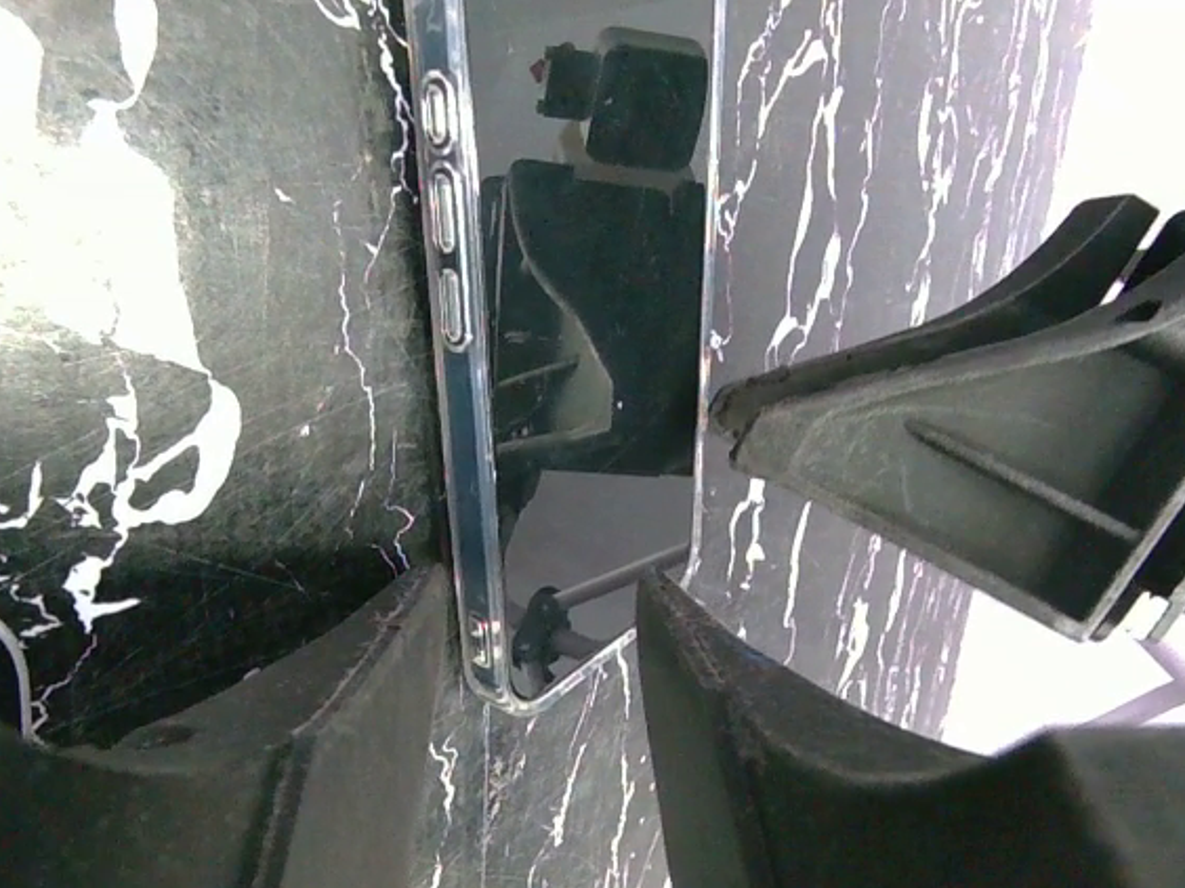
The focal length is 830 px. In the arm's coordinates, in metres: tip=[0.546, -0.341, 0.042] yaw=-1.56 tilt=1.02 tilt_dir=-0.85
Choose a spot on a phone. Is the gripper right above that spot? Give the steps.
Phone: at (568, 89)
Where the gripper would land: (498, 573)
Gap right in the image ≈ 0.010 m
Gap up in the image ≈ 0.084 m
Image right, in the arm's axes = (cos(yaw), sin(yaw)) = (cos(-1.56), sin(-1.56)) = (0.011, -1.000)
Image up, in the arm's axes = (-sin(yaw), cos(yaw)) = (1.000, 0.011)
Move = gap right × image right + gap up × image up = 0.010 × (0.011, -1.000) + 0.084 × (1.000, 0.011) = (0.084, -0.009) m
Goal = tip + move = (0.546, -0.341) + (0.084, -0.009) = (0.630, -0.350) m
Length of the move = √(0.084² + (-0.009)²) = 0.084 m
Lined up (within 0.02 m)? 0.084 ≥ 0.02, so no
